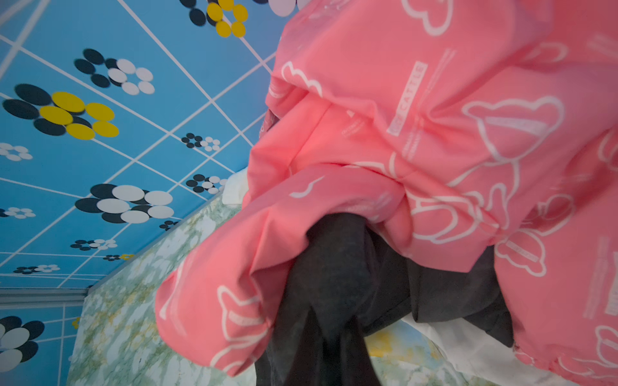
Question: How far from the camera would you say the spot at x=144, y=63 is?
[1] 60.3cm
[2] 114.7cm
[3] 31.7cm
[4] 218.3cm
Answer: 3

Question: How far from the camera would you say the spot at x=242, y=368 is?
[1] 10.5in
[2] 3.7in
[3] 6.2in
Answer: 2

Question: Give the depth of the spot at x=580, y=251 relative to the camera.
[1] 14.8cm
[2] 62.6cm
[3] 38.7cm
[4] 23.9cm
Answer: 1

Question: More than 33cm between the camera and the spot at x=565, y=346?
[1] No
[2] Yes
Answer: 1

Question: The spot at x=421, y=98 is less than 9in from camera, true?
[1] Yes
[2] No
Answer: 1

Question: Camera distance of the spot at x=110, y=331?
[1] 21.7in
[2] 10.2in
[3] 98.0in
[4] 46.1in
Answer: 1

